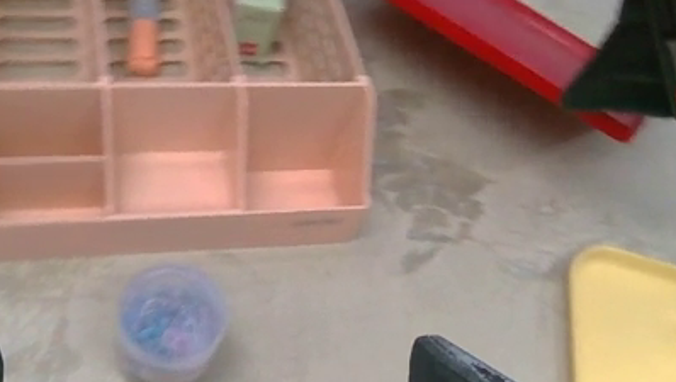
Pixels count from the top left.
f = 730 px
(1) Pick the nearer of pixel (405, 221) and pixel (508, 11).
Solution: Pretty sure it's pixel (405, 221).
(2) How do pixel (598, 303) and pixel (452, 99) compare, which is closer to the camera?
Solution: It's pixel (598, 303).
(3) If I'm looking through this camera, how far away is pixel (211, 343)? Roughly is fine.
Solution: Its depth is about 15 inches.
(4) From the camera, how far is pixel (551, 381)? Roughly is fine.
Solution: Estimated at 19 inches.
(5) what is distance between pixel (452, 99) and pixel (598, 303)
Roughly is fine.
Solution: approx 8 inches
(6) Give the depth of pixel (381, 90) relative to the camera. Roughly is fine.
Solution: Looks like 24 inches.
